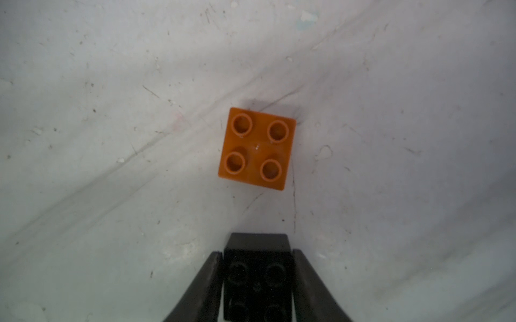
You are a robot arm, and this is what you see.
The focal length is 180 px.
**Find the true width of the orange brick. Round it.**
Around 0.03 meters, I'd say.

